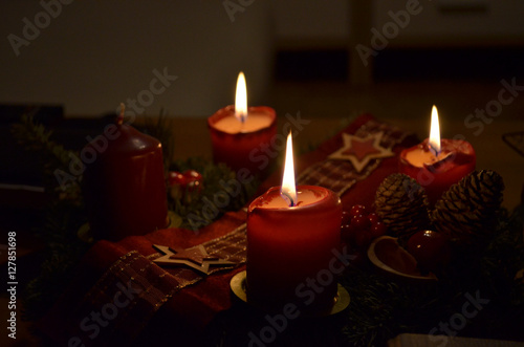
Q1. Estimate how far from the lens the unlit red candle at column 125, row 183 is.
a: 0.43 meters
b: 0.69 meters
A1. b

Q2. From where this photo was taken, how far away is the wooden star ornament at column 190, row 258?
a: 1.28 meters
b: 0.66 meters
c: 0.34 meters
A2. b

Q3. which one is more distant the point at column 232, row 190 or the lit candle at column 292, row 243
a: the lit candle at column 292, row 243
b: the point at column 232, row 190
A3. b

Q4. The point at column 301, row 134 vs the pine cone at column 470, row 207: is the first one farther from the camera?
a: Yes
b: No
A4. a

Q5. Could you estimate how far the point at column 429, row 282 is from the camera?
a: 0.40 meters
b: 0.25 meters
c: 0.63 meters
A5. c

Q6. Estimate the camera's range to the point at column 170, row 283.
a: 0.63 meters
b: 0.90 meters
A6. a

